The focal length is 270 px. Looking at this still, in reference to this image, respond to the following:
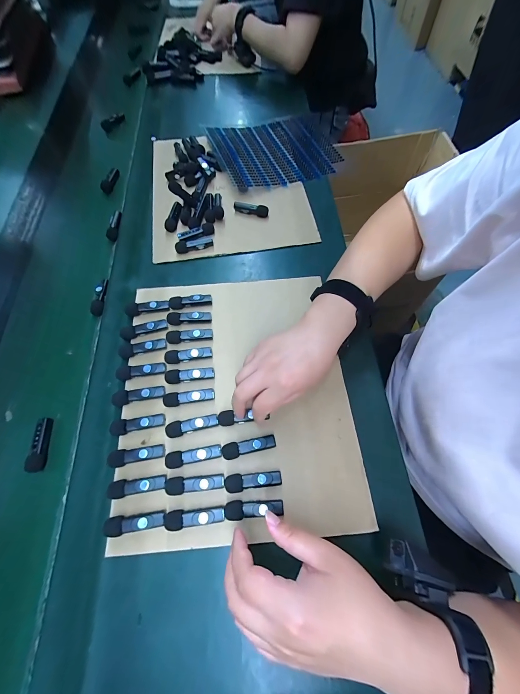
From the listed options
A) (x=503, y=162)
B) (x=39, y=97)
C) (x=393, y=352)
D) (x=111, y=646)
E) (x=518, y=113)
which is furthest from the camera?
(x=518, y=113)

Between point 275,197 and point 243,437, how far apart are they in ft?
1.448

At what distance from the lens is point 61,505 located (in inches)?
12.85

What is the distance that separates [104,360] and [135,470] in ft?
0.533

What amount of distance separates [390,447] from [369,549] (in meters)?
0.117

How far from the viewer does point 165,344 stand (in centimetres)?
38.8

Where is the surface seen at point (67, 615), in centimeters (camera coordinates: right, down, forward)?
(-19.4, 27.0, 27.3)

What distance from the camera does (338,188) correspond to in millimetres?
807

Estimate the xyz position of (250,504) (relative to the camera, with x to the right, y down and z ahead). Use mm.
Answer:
(-11, 177, 306)

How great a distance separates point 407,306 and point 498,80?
2.265 feet

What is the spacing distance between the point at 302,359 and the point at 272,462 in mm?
134

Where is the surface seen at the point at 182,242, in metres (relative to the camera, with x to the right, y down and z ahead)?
(-0.131, -0.177, 0.460)

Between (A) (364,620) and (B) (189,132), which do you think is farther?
(B) (189,132)

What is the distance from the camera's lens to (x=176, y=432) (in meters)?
0.336

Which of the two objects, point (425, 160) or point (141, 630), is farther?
point (425, 160)

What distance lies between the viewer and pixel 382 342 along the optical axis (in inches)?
19.51

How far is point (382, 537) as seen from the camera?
0.295m

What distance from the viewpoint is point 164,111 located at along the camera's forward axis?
2.166ft

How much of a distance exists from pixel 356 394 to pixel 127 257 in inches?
16.99

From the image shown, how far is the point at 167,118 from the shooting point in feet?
2.123

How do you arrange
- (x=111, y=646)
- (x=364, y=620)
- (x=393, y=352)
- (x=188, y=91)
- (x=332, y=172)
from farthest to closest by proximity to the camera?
(x=188, y=91)
(x=332, y=172)
(x=393, y=352)
(x=111, y=646)
(x=364, y=620)

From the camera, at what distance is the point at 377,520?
305mm

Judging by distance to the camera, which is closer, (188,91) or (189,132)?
(189,132)
